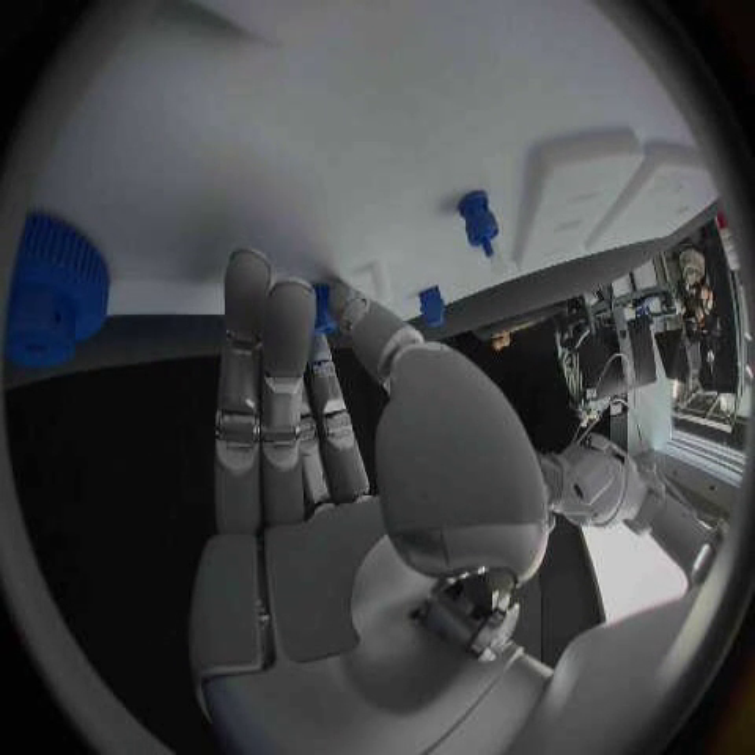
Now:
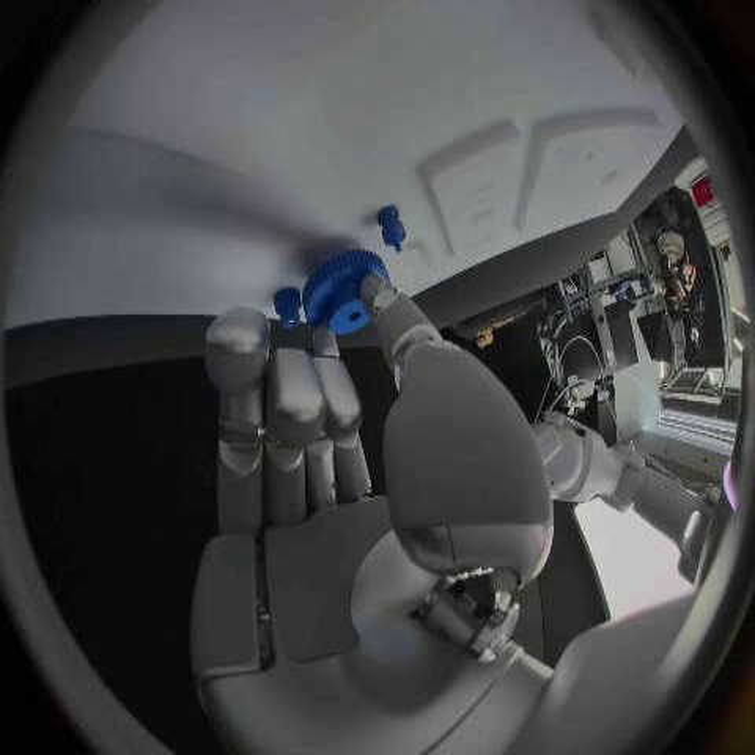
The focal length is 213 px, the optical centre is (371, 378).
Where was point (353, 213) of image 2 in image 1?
[431, 195]
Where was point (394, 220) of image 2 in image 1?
[484, 213]
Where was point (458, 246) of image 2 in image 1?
[527, 253]
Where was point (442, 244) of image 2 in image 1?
[511, 250]
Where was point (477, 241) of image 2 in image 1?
[546, 251]
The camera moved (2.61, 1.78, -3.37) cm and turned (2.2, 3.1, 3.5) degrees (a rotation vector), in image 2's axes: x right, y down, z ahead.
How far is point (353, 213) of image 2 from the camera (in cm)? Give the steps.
In image 1: (431, 195)
Lens distortion: too large to triangulate
Depth ≈ 10.3 cm
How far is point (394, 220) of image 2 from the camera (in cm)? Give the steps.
In image 1: (484, 213)
Lens distortion: too large to triangulate
Depth ≈ 10.5 cm
